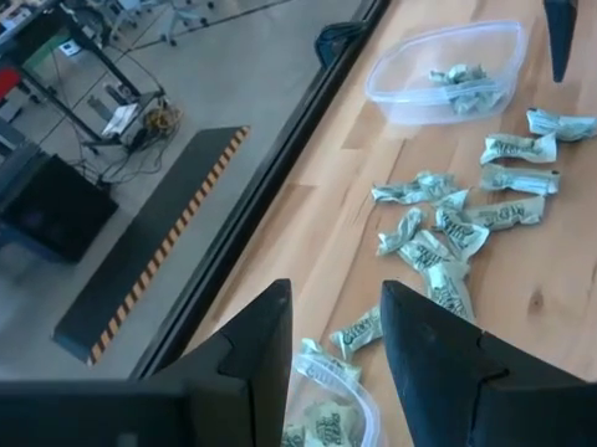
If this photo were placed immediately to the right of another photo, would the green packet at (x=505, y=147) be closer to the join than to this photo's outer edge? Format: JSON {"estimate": "no"}
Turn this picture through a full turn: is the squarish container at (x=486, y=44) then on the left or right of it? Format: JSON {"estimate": "right"}
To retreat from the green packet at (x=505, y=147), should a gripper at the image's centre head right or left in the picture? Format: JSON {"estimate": "left"}
